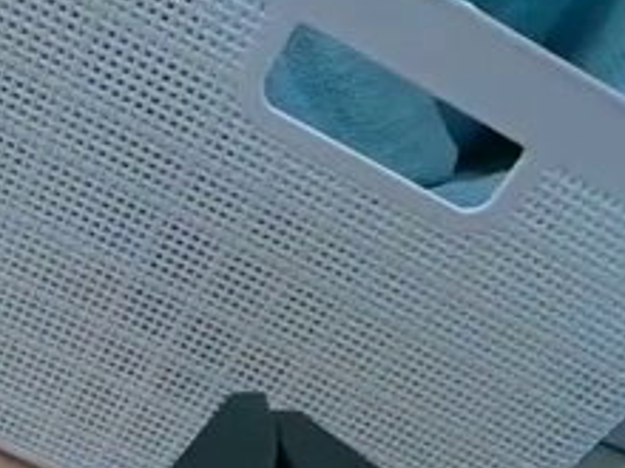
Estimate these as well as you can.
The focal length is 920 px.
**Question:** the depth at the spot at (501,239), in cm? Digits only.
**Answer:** 30.3

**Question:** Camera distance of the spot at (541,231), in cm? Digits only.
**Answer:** 30.2

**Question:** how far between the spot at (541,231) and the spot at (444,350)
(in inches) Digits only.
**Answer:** 2.1

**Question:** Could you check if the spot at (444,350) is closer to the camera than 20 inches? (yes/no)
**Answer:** yes

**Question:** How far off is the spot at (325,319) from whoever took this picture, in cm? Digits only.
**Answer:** 31.5

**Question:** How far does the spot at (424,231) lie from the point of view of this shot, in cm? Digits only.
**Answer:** 29.9

